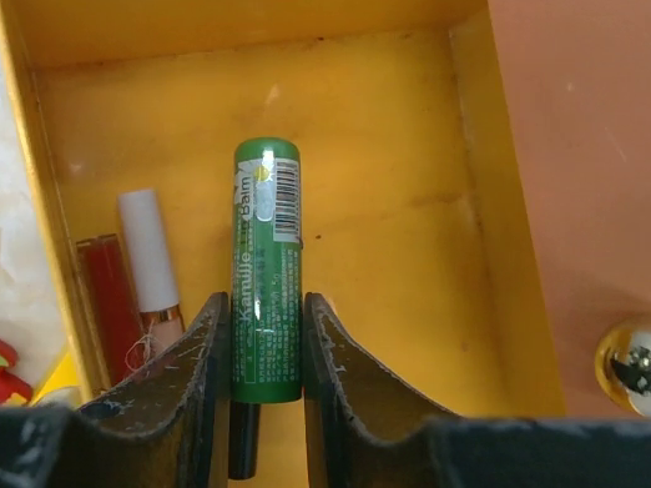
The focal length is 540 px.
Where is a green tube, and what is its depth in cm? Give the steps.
Pixel: (265, 293)
Edge pixels: (266, 139), (266, 402)
Apparent size = 402 - 139 = 263 px
Actual size: about 6.6 cm
Depth = focal length * actual size / apparent size = 540 * 6.6 / 263 = 13.6 cm
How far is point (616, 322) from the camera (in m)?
0.132
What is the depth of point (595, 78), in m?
0.129
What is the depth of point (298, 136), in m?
0.199
